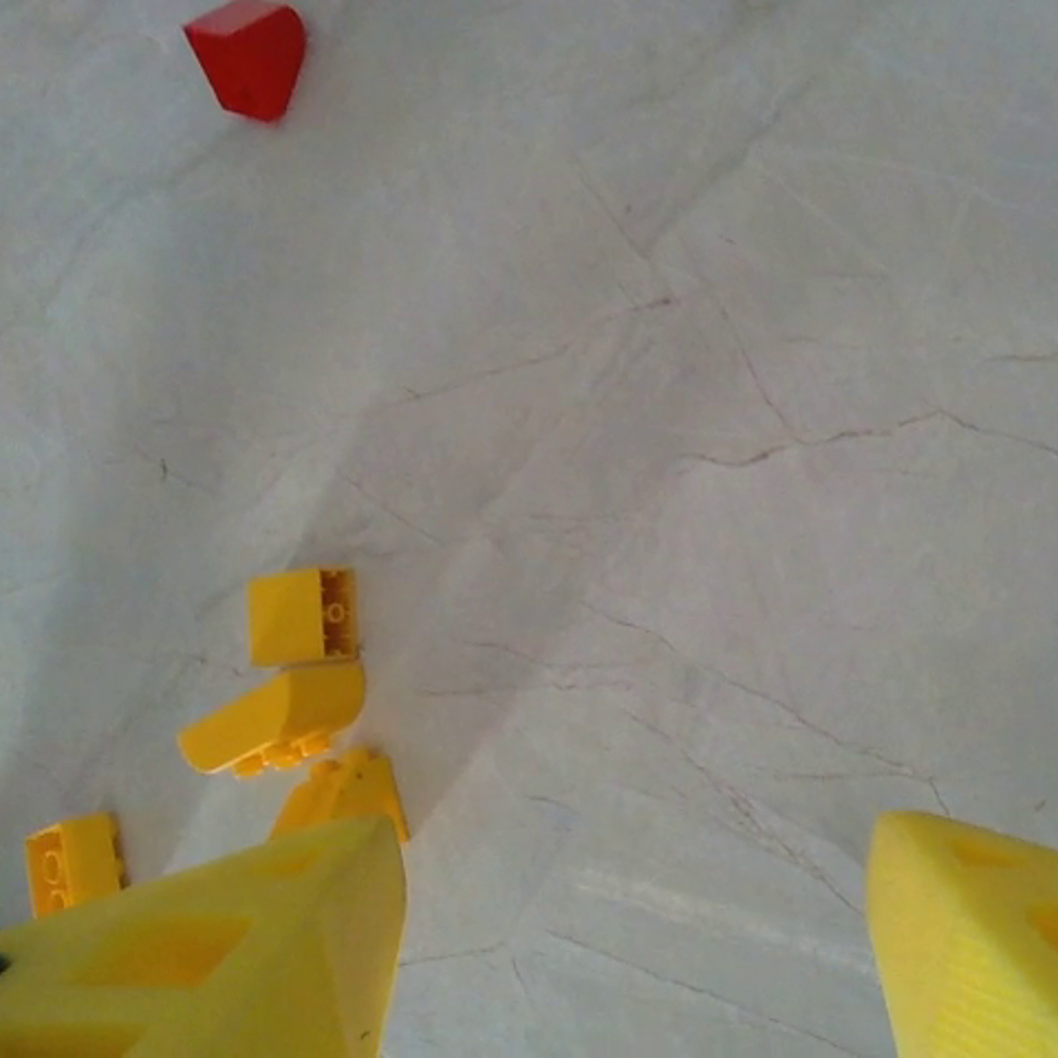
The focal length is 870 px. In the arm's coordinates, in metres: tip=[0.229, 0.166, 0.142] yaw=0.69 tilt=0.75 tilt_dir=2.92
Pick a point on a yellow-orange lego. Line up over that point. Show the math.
Yellow-orange lego: at (278, 726)
Going straight down, the gripper lands at: (903, 729)
Offset right in the image ≈ -0.186 m
Offset up in the image ≈ -0.005 m
Image right, in the arm's axes = (cos(yaw), sin(yaw)) = (cos(0.69), sin(0.69)) = (0.771, 0.637)
Image up, in the arm's axes = (-sin(yaw), cos(yaw)) = (-0.637, 0.771)
Move = offset right * image right + offset up * image up = -0.186 * (0.771, 0.637) + (-0.005) * (-0.637, 0.771) = (-0.140, -0.122) m
Goal = tip + move = (0.229, 0.166) + (-0.140, -0.122) = (0.089, 0.044) m
Distance to move = sqrt((-0.140)^2 + (-0.122)^2) = 0.186 m
Lined up before the move (within 0.02 m)? 0.186 >= 0.02, so no
